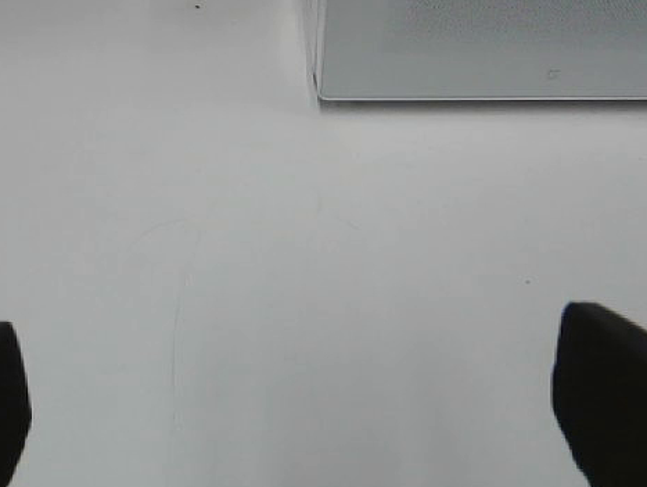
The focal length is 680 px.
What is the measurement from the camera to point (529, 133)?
0.532 m

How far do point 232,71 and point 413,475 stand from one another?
0.354 m

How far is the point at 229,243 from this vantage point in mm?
450

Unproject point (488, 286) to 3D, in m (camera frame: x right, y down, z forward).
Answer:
(0.104, 0.027, 0.440)

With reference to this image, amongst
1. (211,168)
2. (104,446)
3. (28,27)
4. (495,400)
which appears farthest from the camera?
(28,27)

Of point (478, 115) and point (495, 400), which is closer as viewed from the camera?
point (495, 400)

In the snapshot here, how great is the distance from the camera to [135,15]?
2.000ft

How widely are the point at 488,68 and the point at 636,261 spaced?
0.173 metres

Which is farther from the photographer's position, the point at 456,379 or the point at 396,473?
the point at 456,379

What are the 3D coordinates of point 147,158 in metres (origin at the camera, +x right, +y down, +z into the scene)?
(-0.130, -0.062, 0.496)

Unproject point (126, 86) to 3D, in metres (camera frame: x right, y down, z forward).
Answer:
(-0.160, -0.127, 0.546)

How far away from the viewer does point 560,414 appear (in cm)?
12.6

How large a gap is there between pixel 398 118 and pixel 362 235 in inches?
4.87

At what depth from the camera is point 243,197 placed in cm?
47.6

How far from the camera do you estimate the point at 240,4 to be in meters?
0.628

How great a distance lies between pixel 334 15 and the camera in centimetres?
46.6

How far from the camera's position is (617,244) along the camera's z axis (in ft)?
1.532

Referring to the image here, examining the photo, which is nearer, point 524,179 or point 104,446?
point 104,446

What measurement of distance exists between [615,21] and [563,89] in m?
0.063

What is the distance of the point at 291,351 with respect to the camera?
403 mm

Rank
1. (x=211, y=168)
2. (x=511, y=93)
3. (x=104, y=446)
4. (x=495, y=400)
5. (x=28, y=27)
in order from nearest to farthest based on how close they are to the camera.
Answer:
(x=104, y=446), (x=495, y=400), (x=211, y=168), (x=511, y=93), (x=28, y=27)

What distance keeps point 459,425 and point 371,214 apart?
15.5 centimetres

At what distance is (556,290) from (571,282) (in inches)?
0.51
